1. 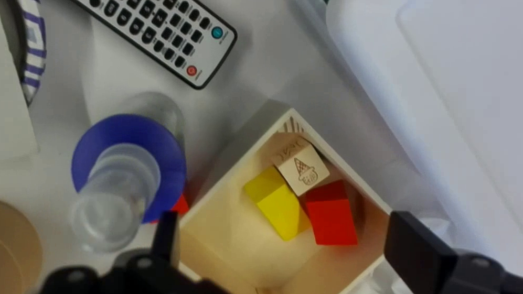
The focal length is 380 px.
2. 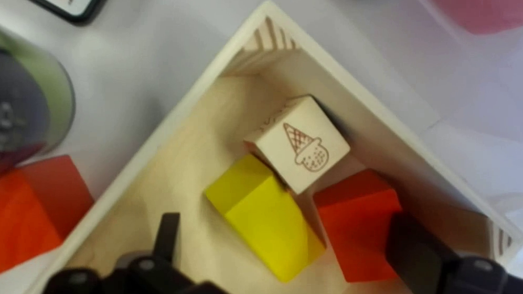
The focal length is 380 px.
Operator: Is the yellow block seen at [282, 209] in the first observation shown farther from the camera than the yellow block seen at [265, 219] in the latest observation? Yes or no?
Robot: Yes.
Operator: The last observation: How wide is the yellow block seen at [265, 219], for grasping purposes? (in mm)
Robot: Around 27 millimetres.
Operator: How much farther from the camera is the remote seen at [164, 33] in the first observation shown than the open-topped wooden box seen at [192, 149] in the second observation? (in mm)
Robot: 76 millimetres.
